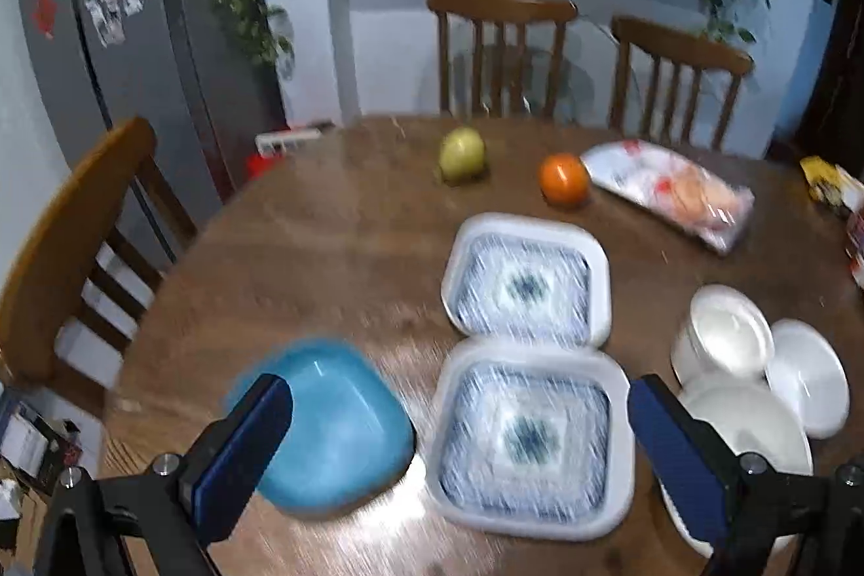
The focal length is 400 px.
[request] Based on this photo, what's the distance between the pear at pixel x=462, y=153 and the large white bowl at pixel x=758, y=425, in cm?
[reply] roughly 42.4 centimeters
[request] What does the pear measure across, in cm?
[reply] Around 6.1 centimeters, I'd say.
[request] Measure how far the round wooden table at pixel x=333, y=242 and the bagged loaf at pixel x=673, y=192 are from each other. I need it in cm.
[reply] Somewhere around 40.1 centimeters.
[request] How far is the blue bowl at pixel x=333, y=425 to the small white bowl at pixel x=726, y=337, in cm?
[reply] Somewhere around 34.2 centimeters.
